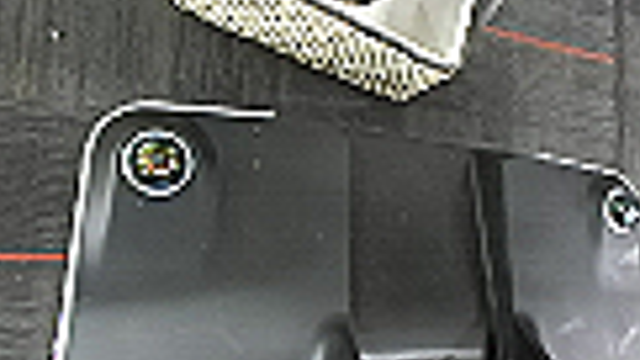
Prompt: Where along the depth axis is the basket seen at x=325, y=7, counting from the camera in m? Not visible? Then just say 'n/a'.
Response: 0.599

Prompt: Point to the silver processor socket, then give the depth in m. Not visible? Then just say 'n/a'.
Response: n/a

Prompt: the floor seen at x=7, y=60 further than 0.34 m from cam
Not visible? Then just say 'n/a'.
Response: yes

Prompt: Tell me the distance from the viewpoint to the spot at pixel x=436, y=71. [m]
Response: 0.655

